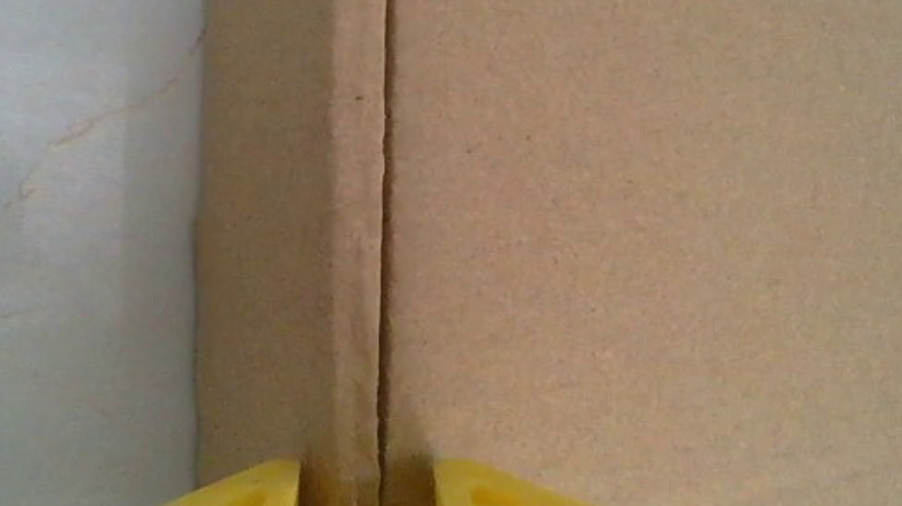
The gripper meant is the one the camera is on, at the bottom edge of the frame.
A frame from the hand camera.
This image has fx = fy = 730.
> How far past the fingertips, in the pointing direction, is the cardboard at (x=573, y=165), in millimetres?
32 mm
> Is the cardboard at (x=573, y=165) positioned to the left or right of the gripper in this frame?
Right
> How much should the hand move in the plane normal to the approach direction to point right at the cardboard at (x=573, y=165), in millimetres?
30 mm to the right and 34 mm up
